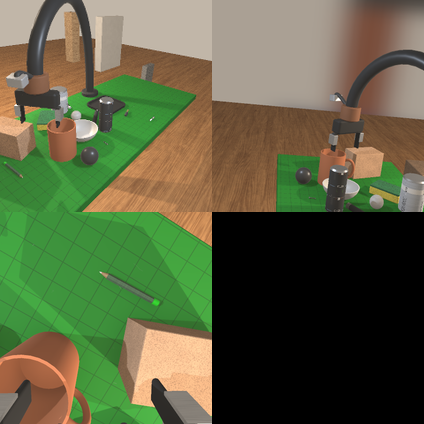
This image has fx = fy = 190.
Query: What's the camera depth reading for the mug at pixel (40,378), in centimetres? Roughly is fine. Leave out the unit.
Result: 27
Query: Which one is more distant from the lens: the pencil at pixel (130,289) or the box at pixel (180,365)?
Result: pencil
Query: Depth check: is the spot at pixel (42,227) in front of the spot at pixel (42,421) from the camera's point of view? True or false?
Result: false
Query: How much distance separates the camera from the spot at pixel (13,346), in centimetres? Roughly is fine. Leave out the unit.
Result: 27
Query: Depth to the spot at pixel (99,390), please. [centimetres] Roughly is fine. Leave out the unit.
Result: 29
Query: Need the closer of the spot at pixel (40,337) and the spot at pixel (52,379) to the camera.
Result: spot at pixel (40,337)
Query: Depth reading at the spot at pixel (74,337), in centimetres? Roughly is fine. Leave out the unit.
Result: 27
